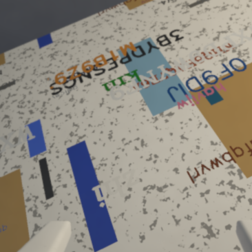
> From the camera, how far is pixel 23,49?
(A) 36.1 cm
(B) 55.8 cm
(A)
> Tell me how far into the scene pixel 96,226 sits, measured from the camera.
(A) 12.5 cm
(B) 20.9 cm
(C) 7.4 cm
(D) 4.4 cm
(B)
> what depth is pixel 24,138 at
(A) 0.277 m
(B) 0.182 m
(A)
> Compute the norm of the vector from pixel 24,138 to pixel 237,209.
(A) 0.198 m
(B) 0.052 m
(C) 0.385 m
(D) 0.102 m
(A)
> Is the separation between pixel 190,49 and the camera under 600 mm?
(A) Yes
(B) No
(A)
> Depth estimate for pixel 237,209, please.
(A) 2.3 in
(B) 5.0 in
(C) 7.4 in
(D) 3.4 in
(C)
